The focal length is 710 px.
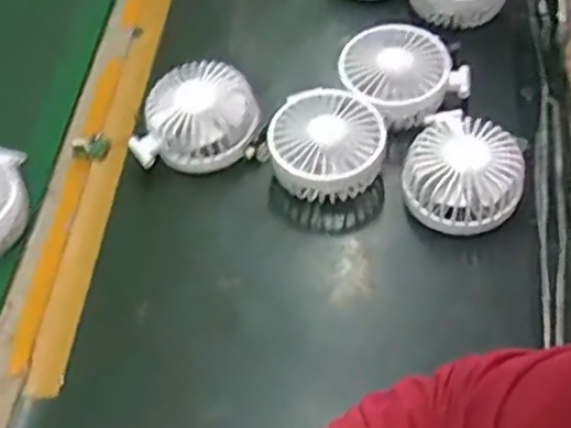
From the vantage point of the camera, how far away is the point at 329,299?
0.529 m

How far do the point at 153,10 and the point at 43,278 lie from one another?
0.976ft

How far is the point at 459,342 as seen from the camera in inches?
20.09

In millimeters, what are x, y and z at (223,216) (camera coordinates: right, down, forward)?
(-47, 3, 563)

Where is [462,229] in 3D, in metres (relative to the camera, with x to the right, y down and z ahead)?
(0.132, 0.012, 0.524)

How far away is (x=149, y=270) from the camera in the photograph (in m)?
0.541

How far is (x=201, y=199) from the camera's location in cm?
57.6

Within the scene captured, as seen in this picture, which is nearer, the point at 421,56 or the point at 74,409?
the point at 74,409

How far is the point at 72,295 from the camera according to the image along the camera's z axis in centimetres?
53.3

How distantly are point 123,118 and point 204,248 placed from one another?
0.144 metres

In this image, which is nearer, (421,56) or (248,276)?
(248,276)

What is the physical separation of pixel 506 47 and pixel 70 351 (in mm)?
449

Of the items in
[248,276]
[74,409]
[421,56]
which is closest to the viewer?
[74,409]

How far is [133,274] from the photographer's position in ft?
1.773

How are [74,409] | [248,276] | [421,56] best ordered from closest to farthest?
[74,409] → [248,276] → [421,56]

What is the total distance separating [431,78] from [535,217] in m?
0.141

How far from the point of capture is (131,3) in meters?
0.724

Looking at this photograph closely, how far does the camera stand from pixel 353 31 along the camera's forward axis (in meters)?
0.703

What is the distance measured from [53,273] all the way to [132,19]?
29.3cm

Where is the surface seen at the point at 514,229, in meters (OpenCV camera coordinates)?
(0.174, 0.012, 0.532)

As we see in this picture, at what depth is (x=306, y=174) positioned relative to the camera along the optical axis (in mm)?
533

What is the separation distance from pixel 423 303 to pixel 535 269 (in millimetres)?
85
